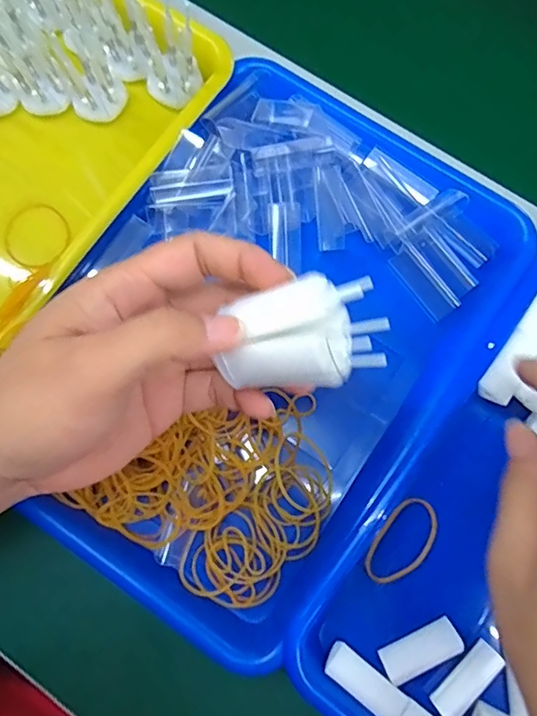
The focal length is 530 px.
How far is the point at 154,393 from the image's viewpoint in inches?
10.54

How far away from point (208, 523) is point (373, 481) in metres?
0.101

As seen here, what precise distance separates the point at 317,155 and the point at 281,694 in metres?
0.346

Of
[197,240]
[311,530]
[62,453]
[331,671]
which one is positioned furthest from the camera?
[311,530]

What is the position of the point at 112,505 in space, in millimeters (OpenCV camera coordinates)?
(-92, 87, 313)

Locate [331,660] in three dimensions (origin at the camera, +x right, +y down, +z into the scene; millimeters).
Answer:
(35, 169, 297)

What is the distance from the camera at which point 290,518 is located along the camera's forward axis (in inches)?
12.83

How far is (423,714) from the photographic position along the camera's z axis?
287 mm

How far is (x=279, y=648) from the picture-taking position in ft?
0.963

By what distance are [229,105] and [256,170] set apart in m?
0.046

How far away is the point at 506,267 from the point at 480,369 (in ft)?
0.253

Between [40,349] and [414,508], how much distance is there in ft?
0.751

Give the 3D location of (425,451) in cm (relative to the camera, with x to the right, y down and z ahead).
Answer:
(9.2, 5.5, 31.0)

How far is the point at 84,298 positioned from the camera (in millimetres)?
228

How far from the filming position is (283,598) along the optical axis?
316mm

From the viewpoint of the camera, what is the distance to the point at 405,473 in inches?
12.04

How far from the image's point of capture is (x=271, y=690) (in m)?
0.333

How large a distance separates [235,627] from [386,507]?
11.1cm

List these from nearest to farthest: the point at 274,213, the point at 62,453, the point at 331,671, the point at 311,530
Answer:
the point at 62,453, the point at 331,671, the point at 311,530, the point at 274,213

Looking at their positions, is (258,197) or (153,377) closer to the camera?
(153,377)

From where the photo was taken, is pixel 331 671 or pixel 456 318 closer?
pixel 331 671

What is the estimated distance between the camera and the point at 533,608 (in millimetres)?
201

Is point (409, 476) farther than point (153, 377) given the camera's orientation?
Yes
